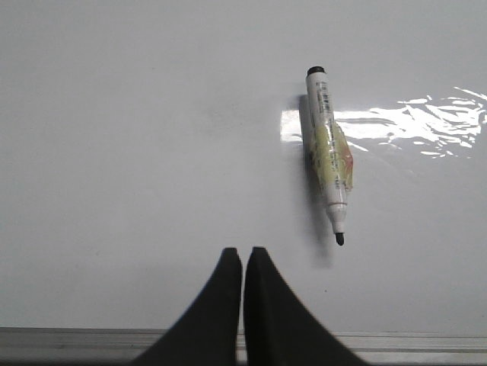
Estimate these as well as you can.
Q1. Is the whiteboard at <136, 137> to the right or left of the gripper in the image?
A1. Left.

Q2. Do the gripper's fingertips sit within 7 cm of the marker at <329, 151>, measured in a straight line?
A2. No.

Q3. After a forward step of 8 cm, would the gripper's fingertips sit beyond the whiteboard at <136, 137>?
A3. No.

